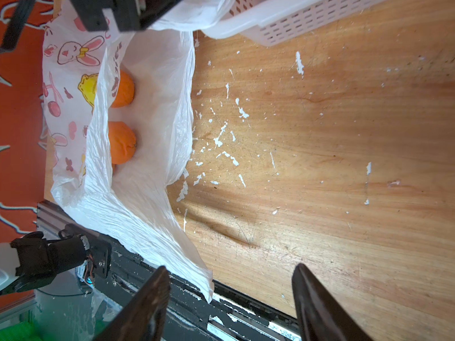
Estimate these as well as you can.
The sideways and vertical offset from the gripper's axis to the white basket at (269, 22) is 3 centimeters to the right and 12 centimeters up.
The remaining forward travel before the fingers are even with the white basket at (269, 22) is 12 centimeters.
